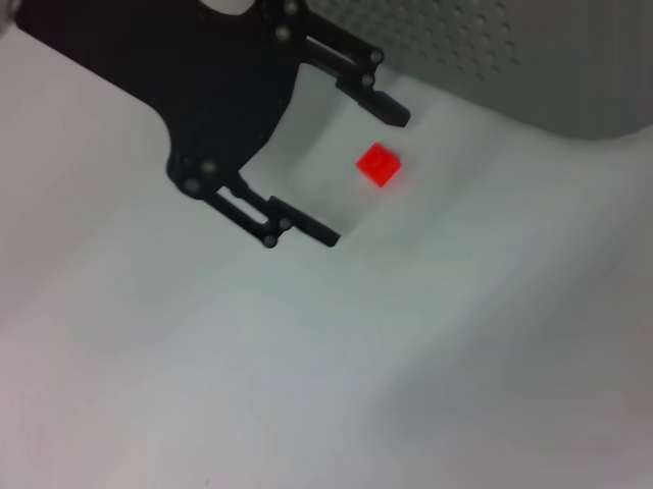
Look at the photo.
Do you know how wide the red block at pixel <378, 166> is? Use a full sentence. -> To fit around the red block at pixel <378, 166>, the fingers should spread 0.018 m.
